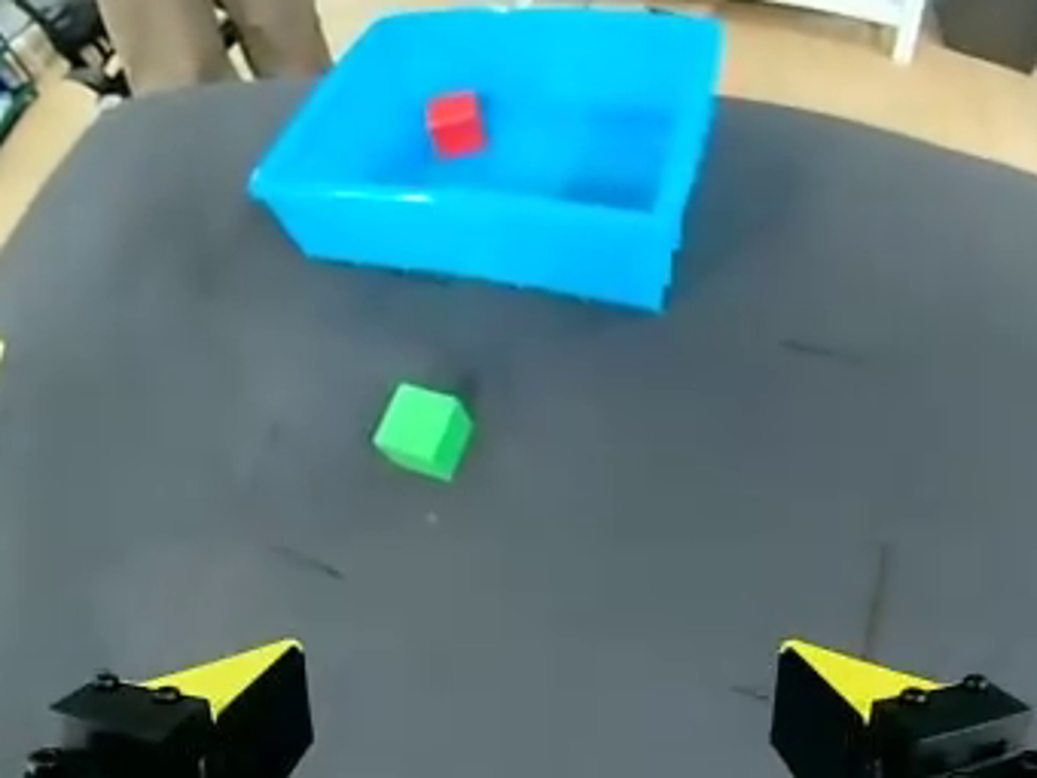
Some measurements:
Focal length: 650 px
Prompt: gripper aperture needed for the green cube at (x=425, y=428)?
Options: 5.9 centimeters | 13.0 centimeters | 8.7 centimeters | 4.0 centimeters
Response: 4.0 centimeters

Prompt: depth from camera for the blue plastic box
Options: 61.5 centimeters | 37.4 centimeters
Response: 37.4 centimeters

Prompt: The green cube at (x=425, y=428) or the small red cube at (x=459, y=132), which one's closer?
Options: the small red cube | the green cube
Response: the green cube

